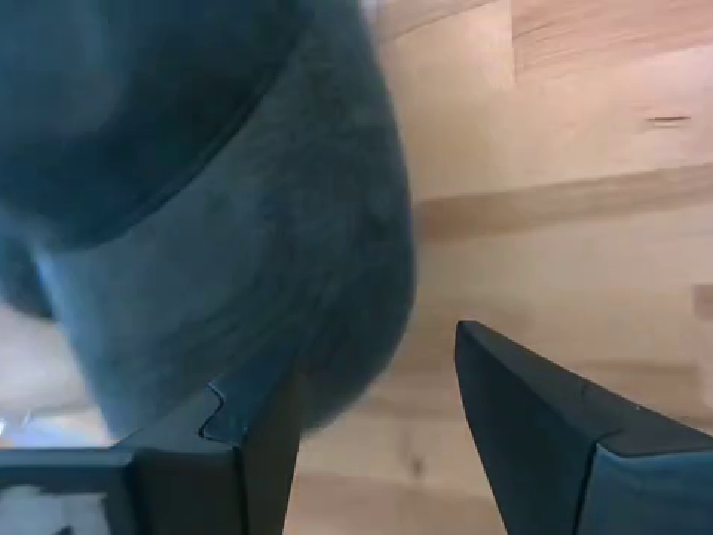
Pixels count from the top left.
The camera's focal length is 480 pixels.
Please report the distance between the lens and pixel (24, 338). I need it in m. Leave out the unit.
0.371
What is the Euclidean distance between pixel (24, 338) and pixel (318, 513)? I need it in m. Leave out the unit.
0.285
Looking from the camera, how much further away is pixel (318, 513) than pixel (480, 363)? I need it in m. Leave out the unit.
0.151
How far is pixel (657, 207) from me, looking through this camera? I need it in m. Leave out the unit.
0.181
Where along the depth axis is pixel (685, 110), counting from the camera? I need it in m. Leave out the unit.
0.179
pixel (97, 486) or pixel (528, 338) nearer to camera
pixel (97, 486)
